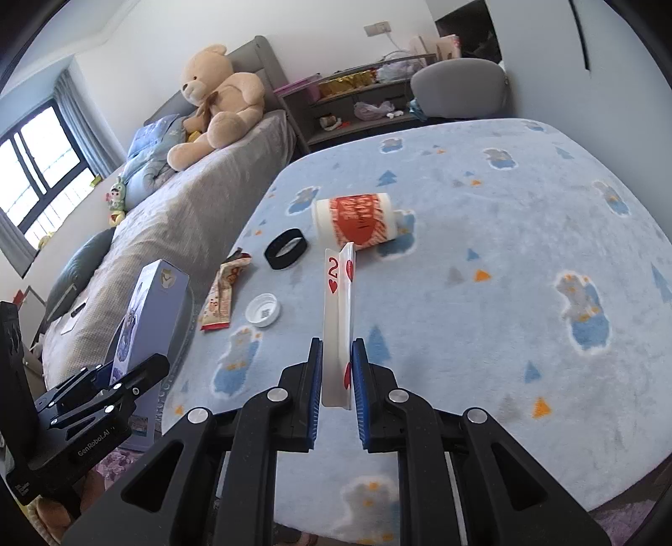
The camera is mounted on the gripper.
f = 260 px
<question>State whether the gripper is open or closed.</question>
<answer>The gripper is mostly closed, with a playing card between its fingers.</answer>
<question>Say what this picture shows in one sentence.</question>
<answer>A black gripper holds a playing card above a light blue patterned cloth with a paper cup, a snack wrapper, a black ring and a white round cap on it, in a bedroom.</answer>
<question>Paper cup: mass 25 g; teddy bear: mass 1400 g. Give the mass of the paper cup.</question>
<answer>The paper cup has a mass of 25 g.</answer>
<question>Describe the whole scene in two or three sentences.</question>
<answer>A black two-fingered gripper is in front of a surface covered with a pale blue patterned cloth, where a red-and-white paper cup lies on its side near a black ring, a white cap and a snack wrapper. Behind it is a bed with a large teddy bear, next to a window with grey curtains. A low shelf unit and a grey chair stand at the back of the room.</answer>
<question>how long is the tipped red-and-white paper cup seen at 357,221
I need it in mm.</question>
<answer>Approximately 83mm</answer>
